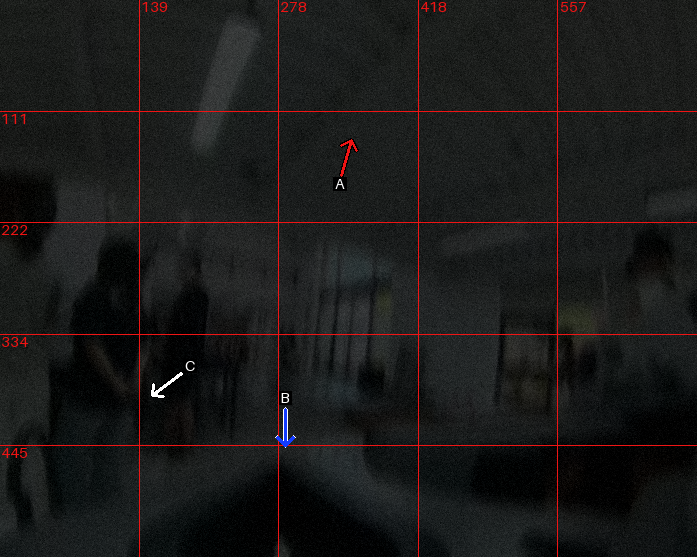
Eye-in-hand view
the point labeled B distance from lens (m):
2.29
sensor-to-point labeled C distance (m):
1.94
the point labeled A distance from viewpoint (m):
2.32
